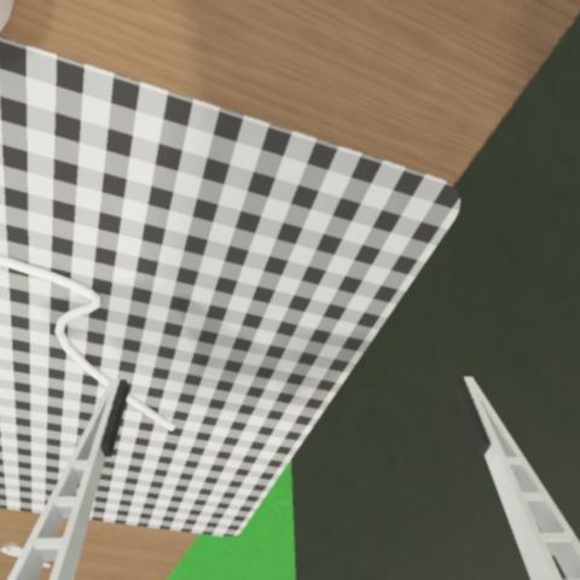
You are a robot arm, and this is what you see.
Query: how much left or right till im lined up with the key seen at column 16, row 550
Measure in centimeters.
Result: 21.3 centimeters to the left
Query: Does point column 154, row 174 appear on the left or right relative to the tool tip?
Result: left
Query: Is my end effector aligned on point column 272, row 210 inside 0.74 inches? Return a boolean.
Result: false
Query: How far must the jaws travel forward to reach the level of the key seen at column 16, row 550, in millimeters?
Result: 57 millimeters
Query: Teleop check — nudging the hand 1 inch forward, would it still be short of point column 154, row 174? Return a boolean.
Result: true
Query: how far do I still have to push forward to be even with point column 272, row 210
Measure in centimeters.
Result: 5.6 centimeters
